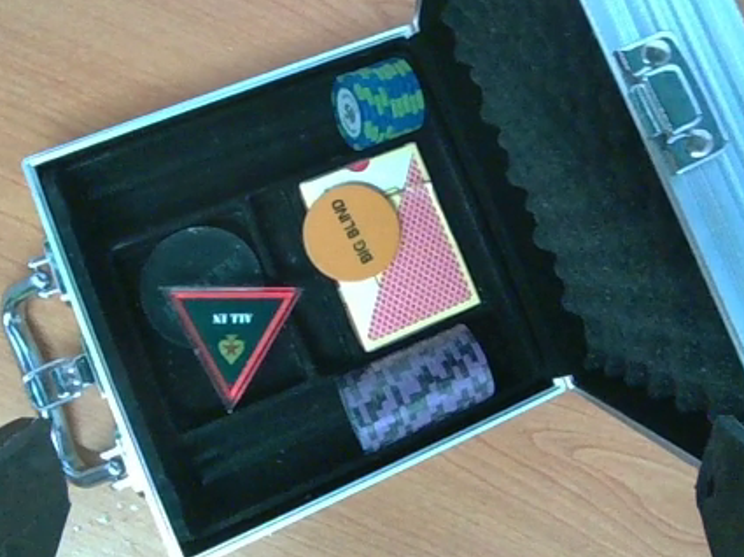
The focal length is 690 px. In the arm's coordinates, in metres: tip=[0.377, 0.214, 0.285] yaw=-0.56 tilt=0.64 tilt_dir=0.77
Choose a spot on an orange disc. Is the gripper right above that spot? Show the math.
Orange disc: pixel (352, 230)
Where the gripper would land: (297, 364)
Error right in the image: about 0.025 m
Error up in the image: about 0.067 m
Image right, in the arm's axes = (cos(yaw), sin(yaw)) = (cos(-0.56), sin(-0.56)) = (0.847, -0.531)
Image up, in the arm's axes = (-sin(yaw), cos(yaw)) = (0.531, 0.847)
Move = error right * image right + error up * image up = 0.025 * (0.847, -0.531) + 0.067 * (0.531, 0.847) = (0.057, 0.043) m
New position = tip + move = (0.377, 0.214) + (0.057, 0.043) = (0.434, 0.257) m
Length of the move = sqrt(0.057^2 + 0.043^2) = 0.071 m
Lined up (within 0.02 m)? 0.071 >= 0.02, so no
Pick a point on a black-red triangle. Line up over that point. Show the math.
Black-red triangle: pixel (231, 326)
Where the gripper would land: (297, 364)
Error right in the image: about -0.033 m
Error up in the image: about 0.018 m
Image right, in the arm's axes = (cos(yaw), sin(yaw)) = (cos(-0.56), sin(-0.56)) = (0.847, -0.531)
Image up, in the arm's axes = (-sin(yaw), cos(yaw)) = (0.531, 0.847)
Move = error right * image right + error up * image up = -0.033 * (0.847, -0.531) + 0.018 * (0.531, 0.847) = (-0.018, 0.033) m
New position = tip + move = (0.377, 0.214) + (-0.018, 0.033) = (0.359, 0.247) m
Length of the move = sqrt((-0.018)^2 + 0.033^2) = 0.038 m
Already lined up (within 0.02 m)? 0.038 >= 0.02, so no
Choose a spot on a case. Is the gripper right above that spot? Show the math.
Case: pixel (645, 226)
Where the gripper would land: (297, 364)
Error right in the image: about 0.098 m
Error up in the image: about 0.049 m
Image right, in the arm's axes = (cos(yaw), sin(yaw)) = (cos(-0.56), sin(-0.56)) = (0.847, -0.531)
Image up, in the arm's axes = (-sin(yaw), cos(yaw)) = (0.531, 0.847)
Move = error right * image right + error up * image up = 0.098 * (0.847, -0.531) + 0.049 * (0.531, 0.847) = (0.109, -0.011) m
New position = tip + move = (0.377, 0.214) + (0.109, -0.011) = (0.486, 0.203) m
Length of the move = sqrt(0.109^2 + (-0.011)^2) = 0.110 m
Lined up (within 0.02 m)? 0.110 >= 0.02, so no
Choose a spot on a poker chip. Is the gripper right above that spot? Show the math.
Poker chip: pixel (377, 100)
Where the gripper would land: (297, 364)
Error right in the image: about 0.036 m
Error up in the image: about 0.130 m
Image right, in the arm's axes = (cos(yaw), sin(yaw)) = (cos(-0.56), sin(-0.56)) = (0.847, -0.531)
Image up, in the arm's axes = (-sin(yaw), cos(yaw)) = (0.531, 0.847)
Move = error right * image right + error up * image up = 0.036 * (0.847, -0.531) + 0.130 * (0.531, 0.847) = (0.100, 0.091) m
New position = tip + move = (0.377, 0.214) + (0.100, 0.091) = (0.477, 0.305) m
Length of the move = sqrt(0.100^2 + 0.091^2) = 0.135 m
Lined up (within 0.02 m)? 0.135 >= 0.02, so no
